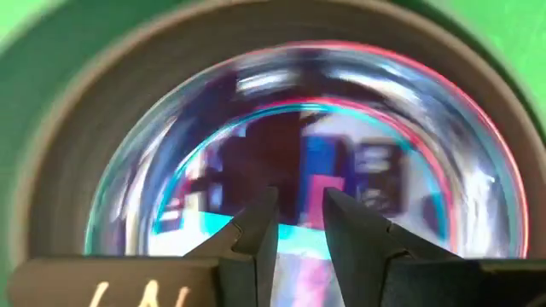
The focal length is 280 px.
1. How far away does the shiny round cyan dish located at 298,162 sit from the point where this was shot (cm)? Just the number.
10.8
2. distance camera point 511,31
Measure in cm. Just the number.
11.7
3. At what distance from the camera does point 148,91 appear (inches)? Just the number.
4.2
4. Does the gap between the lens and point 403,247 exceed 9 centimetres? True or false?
False.
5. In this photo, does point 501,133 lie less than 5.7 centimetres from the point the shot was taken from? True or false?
False.
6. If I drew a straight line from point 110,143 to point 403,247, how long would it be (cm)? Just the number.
10.7
